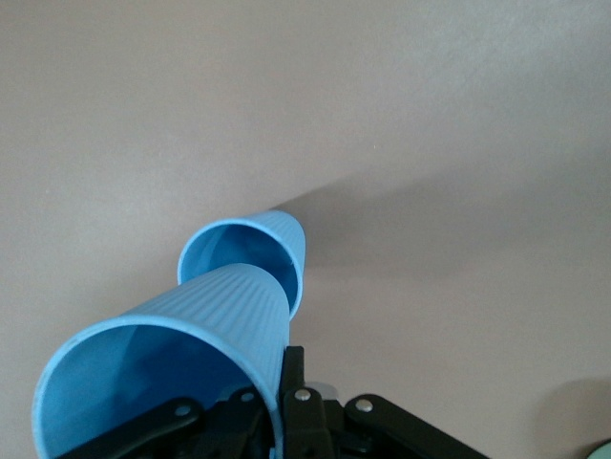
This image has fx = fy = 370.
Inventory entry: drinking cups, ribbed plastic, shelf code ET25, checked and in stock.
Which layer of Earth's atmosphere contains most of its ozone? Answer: The stratosphere
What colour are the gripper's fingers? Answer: The gripper's fingers are black.
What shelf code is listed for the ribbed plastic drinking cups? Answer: ET25
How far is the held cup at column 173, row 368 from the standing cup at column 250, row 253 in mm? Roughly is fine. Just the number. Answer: 151
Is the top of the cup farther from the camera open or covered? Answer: Open, with no cover
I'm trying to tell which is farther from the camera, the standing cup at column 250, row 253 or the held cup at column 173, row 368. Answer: standing cup
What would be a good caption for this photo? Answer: A gripper holds one ribbed blue cup close to another on a plain, pale surface.
